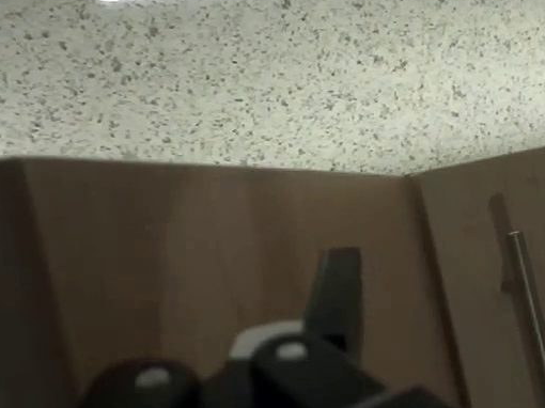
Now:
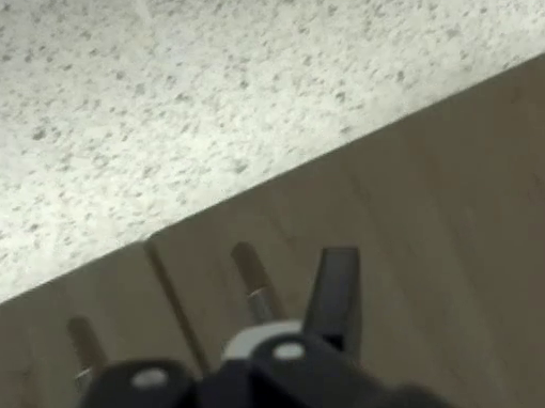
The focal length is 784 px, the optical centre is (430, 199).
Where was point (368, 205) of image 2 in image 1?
out of view
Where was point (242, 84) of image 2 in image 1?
out of view
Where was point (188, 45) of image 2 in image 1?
out of view
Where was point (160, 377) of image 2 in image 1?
on the gripper
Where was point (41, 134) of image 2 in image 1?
out of view
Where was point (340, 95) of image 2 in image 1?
out of view
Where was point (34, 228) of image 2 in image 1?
out of view
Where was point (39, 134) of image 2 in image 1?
out of view
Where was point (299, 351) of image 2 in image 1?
on the gripper
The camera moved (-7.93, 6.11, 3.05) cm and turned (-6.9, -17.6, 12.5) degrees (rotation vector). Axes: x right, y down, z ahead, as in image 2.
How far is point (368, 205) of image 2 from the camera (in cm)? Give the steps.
Match in image 1: out of view, so can't triangulate
Depth by eye: about 42.6 cm
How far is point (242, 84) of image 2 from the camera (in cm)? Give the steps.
Match in image 1: out of view, so can't triangulate
Depth by eye: about 71.5 cm
